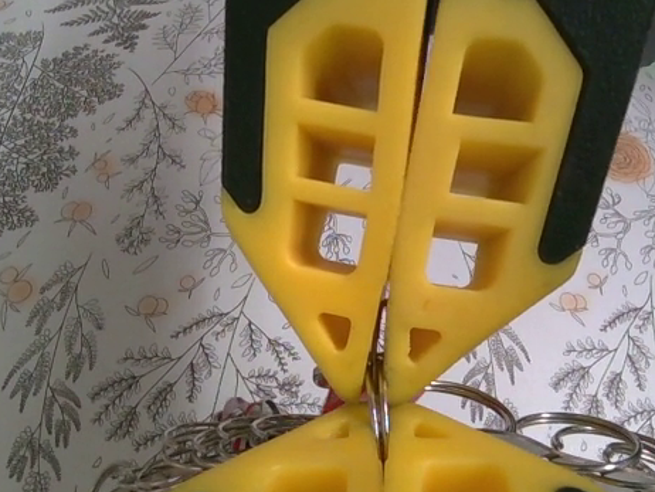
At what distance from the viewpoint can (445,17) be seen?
69 mm

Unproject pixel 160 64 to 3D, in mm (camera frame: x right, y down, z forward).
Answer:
(-102, -112, 345)

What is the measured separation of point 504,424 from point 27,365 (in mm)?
209

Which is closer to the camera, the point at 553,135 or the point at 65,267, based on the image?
the point at 553,135

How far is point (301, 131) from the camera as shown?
7.9 cm

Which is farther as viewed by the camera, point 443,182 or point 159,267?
point 159,267

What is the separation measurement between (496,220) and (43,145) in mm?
301

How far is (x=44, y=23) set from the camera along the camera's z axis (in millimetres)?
362

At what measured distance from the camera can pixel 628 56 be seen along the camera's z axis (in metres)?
0.07

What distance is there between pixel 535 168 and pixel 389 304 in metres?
0.03

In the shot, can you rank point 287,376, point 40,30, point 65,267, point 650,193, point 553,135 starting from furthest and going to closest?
1. point 40,30
2. point 650,193
3. point 65,267
4. point 287,376
5. point 553,135

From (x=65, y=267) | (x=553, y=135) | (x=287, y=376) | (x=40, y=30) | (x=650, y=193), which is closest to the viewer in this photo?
(x=553, y=135)

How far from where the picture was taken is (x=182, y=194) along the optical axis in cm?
29.6

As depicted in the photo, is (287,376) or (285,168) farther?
(287,376)

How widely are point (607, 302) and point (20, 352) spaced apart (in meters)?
0.28

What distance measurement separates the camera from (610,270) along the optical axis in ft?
0.90

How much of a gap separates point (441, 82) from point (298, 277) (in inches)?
1.37

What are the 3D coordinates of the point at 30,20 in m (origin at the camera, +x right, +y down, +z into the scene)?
(-0.190, -0.145, 0.363)

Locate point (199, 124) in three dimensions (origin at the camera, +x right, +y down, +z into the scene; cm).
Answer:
(-7.3, -7.0, 32.1)

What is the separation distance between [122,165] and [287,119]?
253 mm

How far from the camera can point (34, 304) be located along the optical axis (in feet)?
0.87

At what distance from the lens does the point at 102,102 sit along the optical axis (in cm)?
32.9

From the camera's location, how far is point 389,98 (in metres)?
0.07
